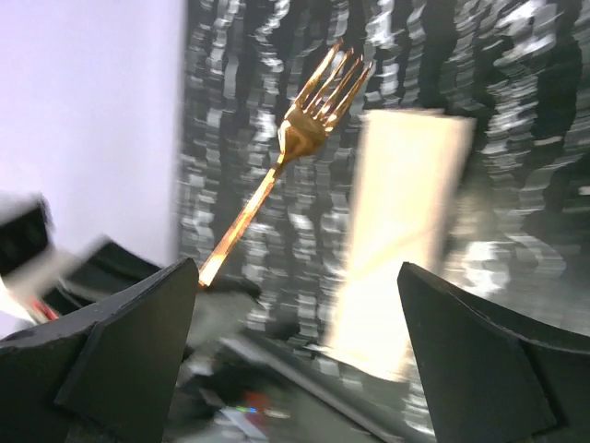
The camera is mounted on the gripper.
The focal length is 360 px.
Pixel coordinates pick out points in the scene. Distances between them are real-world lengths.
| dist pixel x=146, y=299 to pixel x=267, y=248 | 40 cm |
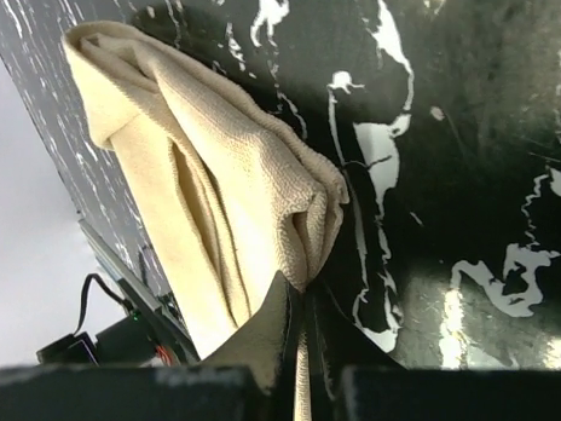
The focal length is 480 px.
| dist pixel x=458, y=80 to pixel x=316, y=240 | 6 cm |
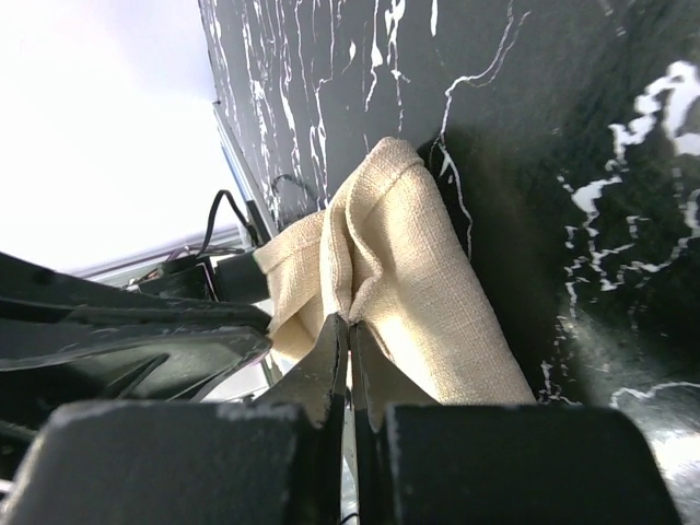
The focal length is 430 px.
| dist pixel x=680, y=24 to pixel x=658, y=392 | 7 cm |
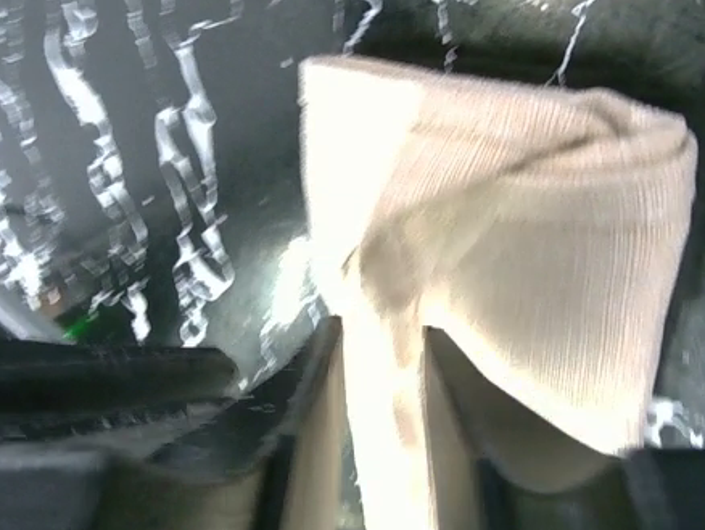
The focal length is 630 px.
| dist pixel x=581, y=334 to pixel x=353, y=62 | 8 cm |
